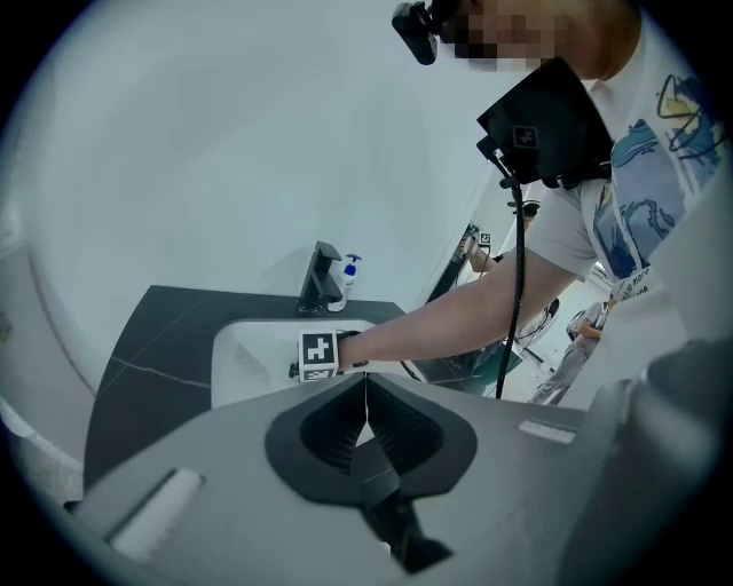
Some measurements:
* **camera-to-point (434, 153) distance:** 46.6 centimeters
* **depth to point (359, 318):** 52.8 centimeters
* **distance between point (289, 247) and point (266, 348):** 25.3 centimeters
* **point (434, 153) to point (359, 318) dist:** 60.4 centimeters
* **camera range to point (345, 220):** 45.1 centimeters
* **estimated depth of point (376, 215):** 49.2 centimeters
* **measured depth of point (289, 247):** 40.9 centimeters
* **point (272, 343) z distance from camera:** 37.0 centimeters
